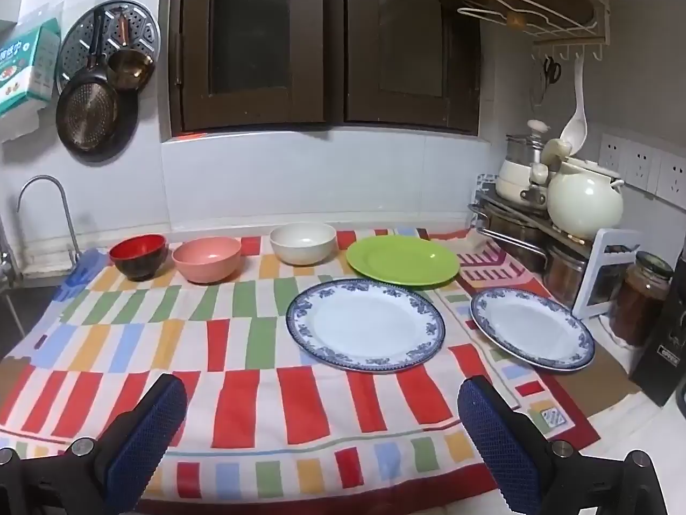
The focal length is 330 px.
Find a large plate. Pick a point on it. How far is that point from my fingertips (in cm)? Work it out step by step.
Where the fingertips would meet: pixel (325, 369), depth ≈ 12.9 cm
Large plate: pixel (351, 324), depth ≈ 41.8 cm
Forward = object depth − fingertip depth = 41.8 − 12.9 = 28.9 cm
Right of the fingertips ≈ 3.6 cm
Down from the fingertips ≈ 2.3 cm
Distance = √(forward² + right² + down²) = √(28.9² + 3.6² + 2.3²) = 29.2 cm
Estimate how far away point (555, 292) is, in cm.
46.5
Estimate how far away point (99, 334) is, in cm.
38.2
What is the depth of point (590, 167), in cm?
34.4
